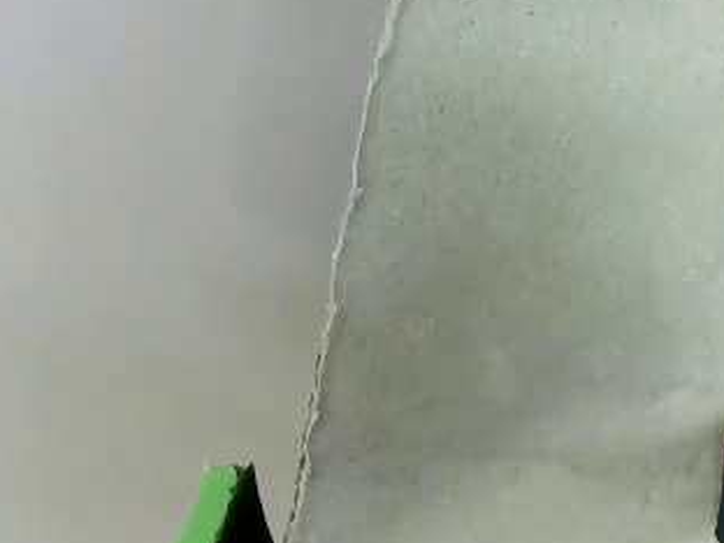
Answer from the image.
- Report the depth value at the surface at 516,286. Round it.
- Roughly 12 cm from the viewpoint.
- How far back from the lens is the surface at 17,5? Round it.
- 26 cm, roughly.
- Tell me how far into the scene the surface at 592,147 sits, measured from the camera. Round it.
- I'd say 12 cm.
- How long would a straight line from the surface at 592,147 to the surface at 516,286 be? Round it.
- My estimate is 2 cm.
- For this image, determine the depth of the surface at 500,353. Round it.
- Looks like 13 cm.
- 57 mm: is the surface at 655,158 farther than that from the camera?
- yes
